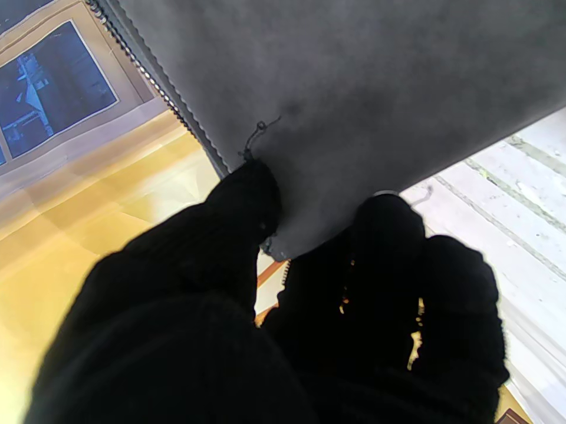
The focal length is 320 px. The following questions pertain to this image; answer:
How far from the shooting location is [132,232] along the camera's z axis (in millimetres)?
492

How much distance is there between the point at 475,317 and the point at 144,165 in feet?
1.704

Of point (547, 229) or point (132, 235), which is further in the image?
point (132, 235)

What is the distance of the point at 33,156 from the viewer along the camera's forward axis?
53.1 cm

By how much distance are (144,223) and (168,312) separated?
481 millimetres

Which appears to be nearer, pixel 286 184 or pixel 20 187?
pixel 286 184

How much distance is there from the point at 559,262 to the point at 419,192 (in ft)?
0.486

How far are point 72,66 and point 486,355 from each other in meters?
0.747

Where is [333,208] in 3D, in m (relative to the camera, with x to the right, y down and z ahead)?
(0.020, -0.002, 0.131)

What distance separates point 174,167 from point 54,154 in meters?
0.216

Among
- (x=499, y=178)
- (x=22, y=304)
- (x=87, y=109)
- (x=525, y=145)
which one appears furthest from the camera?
(x=87, y=109)

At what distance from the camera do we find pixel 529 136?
202mm

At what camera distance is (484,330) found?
0.103m

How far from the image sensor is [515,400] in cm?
48.3

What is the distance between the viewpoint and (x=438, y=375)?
98mm

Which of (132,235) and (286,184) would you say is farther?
(132,235)

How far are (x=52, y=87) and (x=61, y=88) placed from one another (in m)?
0.020

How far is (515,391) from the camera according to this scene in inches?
18.17

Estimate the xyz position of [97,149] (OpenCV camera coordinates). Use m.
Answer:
(-0.315, -0.106, 0.523)

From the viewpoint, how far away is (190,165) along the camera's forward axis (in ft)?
1.732

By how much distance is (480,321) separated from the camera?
0.340 feet

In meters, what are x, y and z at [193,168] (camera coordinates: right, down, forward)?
(-0.150, -0.072, 0.528)

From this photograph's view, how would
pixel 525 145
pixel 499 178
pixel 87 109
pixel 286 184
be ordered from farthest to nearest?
pixel 87 109 > pixel 499 178 > pixel 525 145 > pixel 286 184
